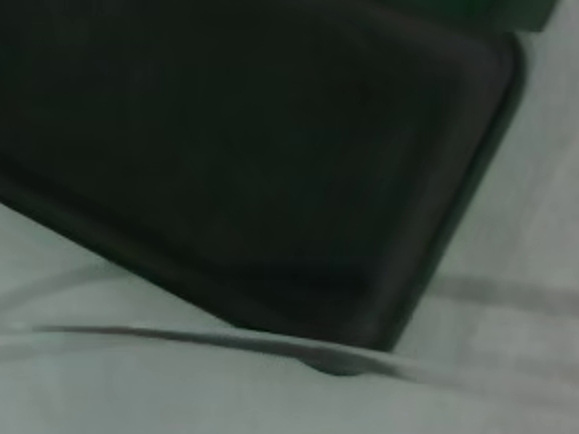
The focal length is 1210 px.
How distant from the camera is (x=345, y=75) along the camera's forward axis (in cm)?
21.3

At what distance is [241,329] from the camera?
21.5 cm

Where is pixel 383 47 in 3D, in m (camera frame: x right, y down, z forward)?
(0.016, -0.029, 0.213)

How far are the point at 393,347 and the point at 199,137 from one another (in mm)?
51

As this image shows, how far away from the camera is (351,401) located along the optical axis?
0.696 ft

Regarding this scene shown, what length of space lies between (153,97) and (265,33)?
2.3 cm

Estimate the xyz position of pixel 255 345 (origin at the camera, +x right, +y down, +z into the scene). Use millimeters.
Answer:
(-6, 23, 215)

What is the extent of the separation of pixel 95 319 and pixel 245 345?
0.029 metres

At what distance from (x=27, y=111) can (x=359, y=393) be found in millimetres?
81

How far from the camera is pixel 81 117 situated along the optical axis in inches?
8.78

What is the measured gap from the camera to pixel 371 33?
213 millimetres

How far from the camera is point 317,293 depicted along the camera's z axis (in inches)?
8.29

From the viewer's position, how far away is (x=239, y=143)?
216mm

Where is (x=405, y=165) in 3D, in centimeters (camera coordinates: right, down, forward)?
(2.0, -0.9, 21.0)

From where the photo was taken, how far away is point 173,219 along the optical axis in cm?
21.7

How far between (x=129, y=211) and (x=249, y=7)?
0.140 ft

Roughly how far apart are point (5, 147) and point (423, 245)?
0.263ft

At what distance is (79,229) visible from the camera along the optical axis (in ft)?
0.724
